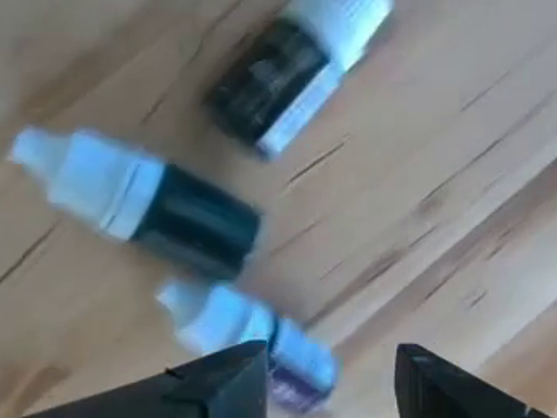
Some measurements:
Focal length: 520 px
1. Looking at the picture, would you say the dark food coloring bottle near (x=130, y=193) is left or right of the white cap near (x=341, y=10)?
left
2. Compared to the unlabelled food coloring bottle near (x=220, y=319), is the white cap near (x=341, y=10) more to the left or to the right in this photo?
right
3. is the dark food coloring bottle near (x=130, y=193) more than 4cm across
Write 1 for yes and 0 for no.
0
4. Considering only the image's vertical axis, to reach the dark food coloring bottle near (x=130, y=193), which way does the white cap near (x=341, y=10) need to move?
down
